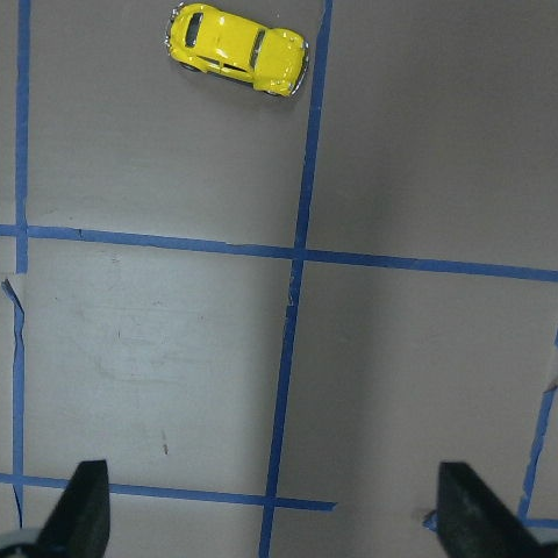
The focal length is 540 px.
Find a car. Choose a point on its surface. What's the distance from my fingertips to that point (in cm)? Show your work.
Where the fingertips would meet: at (269, 474), depth ~ 16.0 cm
Car: at (215, 41), depth ~ 40.8 cm
Forward = object depth - fingertip depth = 40.8 - 16.0 = 24.8 cm
Right of the fingertips ~ -2.1 cm
Down from the fingertips ~ -23.9 cm
Straight-line distance = sqrt(forward**2 + right**2 + down**2) = sqrt(24.8**2 + (-2.1)**2 + (-23.9)**2) = 34.5 cm
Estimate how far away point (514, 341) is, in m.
0.482
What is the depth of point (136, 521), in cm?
52.1
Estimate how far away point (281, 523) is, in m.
0.520
